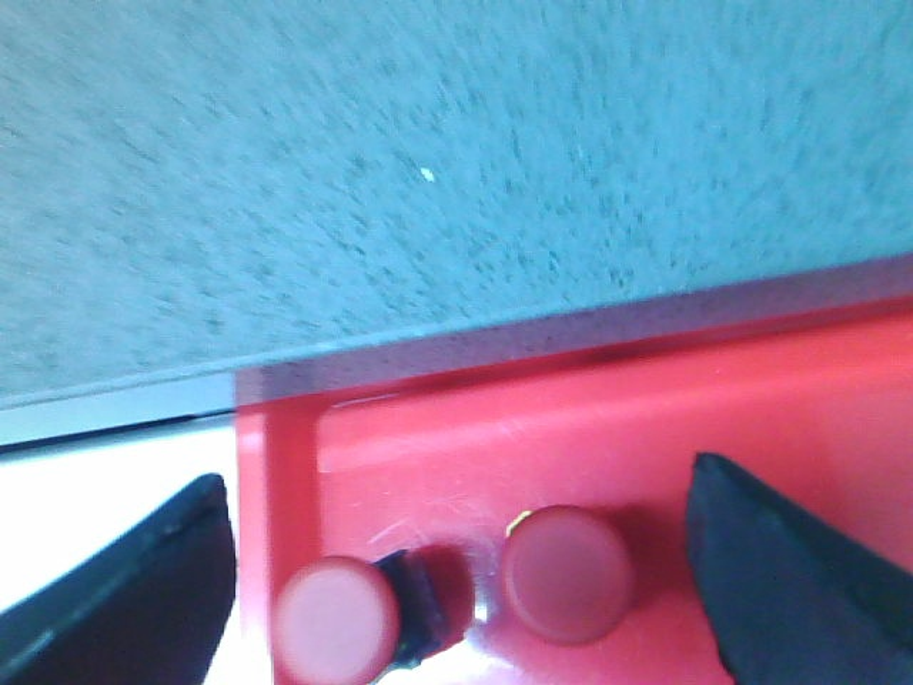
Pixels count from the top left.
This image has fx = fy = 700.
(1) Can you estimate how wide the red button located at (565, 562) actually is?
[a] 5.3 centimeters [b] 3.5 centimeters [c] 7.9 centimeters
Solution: b
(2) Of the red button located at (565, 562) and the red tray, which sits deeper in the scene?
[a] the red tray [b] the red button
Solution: a
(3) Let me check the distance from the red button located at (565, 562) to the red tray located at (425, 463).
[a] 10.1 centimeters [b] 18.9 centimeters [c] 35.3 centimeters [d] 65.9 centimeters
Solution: a
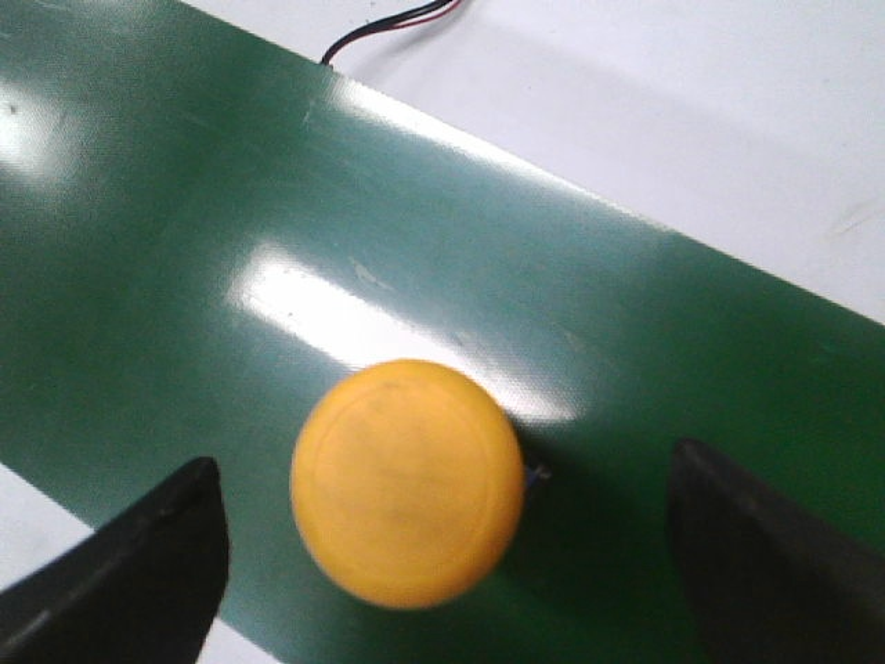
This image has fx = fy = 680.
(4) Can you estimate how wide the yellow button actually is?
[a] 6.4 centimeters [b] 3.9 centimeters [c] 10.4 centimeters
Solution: b
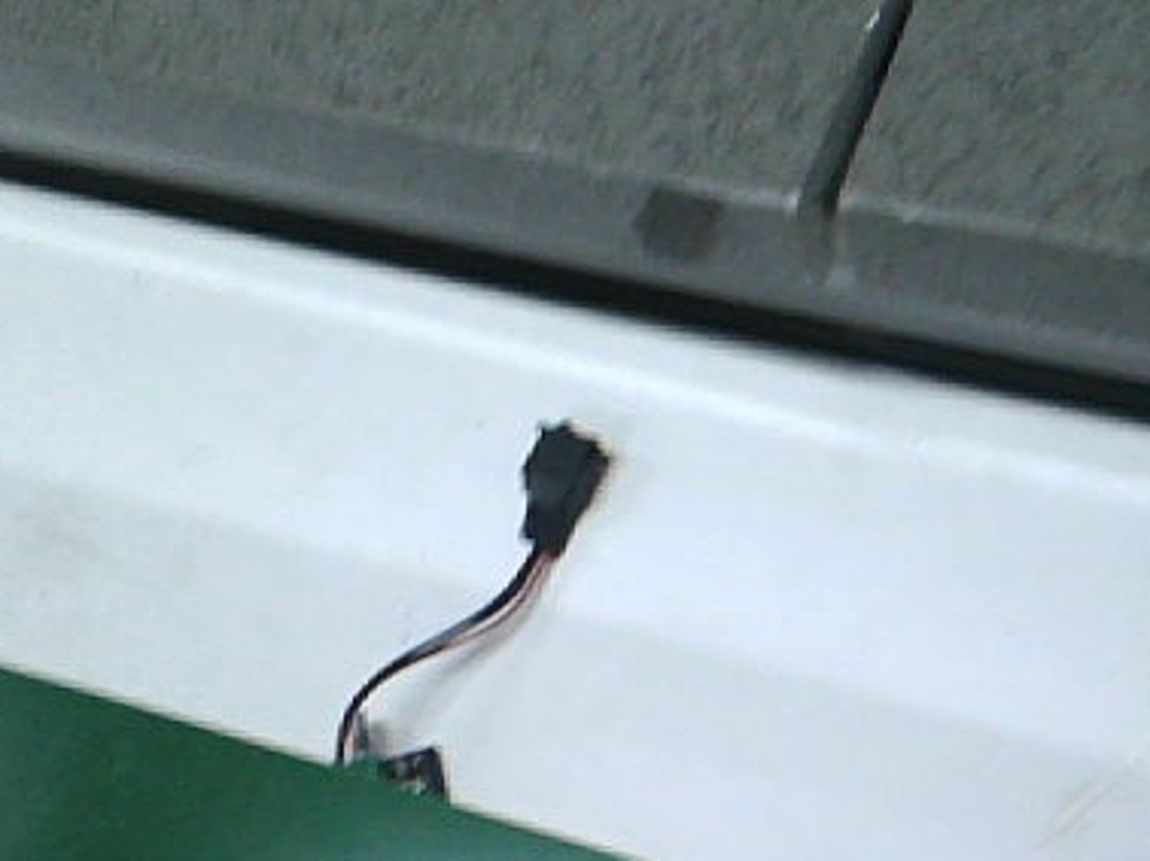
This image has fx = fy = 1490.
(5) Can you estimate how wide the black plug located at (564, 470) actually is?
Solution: 2.2 centimeters
